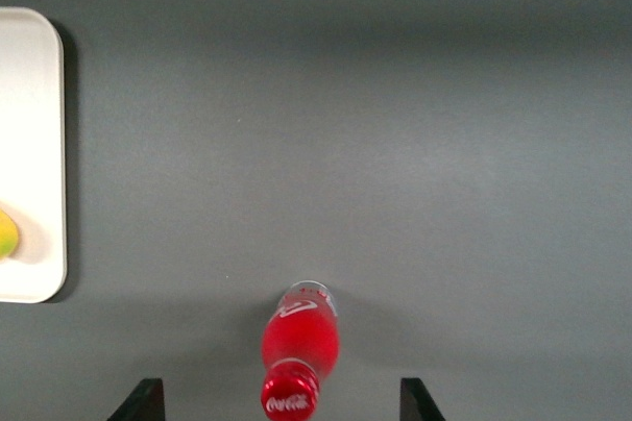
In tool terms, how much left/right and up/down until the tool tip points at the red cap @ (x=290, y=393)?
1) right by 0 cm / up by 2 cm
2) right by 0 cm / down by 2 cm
2) right by 0 cm / down by 2 cm

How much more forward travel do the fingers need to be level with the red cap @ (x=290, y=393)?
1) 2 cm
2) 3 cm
2) 3 cm

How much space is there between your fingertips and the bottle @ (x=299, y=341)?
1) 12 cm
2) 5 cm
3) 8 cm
3) 8 cm

